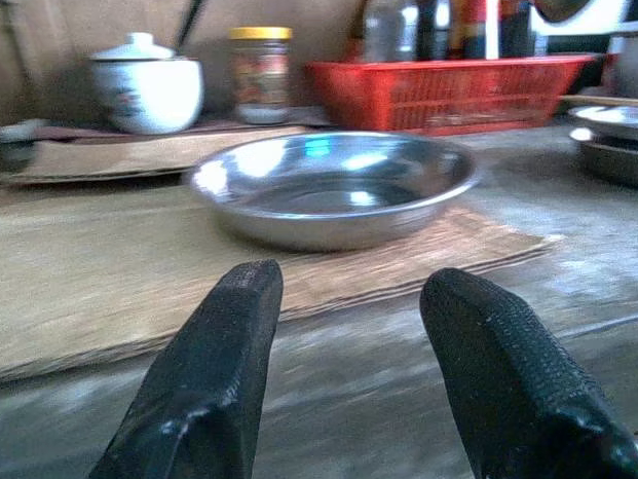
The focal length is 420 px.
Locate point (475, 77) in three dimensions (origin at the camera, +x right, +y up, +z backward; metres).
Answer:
(0.173, 0.179, -0.461)

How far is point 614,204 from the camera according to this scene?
0.271 m

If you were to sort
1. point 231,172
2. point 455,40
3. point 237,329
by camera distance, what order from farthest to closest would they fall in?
point 455,40
point 231,172
point 237,329

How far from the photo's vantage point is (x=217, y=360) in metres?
0.062

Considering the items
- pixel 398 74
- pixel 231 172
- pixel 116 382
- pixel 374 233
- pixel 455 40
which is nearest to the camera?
pixel 116 382

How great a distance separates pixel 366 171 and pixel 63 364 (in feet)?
0.698

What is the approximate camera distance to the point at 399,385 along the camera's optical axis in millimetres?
137

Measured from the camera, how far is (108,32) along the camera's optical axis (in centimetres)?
52.3

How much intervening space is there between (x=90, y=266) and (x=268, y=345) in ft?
0.467

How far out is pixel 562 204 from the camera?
0.273 meters

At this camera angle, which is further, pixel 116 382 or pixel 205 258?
pixel 205 258

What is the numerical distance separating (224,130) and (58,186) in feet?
0.826

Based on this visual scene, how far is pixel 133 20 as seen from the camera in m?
0.526

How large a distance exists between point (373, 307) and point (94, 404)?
10.0 centimetres

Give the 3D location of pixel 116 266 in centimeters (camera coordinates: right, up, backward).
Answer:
(-9.3, -1.3, -19.4)

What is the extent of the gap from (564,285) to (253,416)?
0.160 meters

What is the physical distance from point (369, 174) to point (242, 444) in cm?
24.3

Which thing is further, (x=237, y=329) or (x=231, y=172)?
(x=231, y=172)

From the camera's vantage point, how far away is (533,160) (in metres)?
0.377

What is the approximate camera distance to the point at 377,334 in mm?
151

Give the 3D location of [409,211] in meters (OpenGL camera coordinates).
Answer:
(0.040, 0.012, -0.184)

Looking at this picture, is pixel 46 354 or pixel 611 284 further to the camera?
pixel 611 284

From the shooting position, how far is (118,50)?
0.462 m
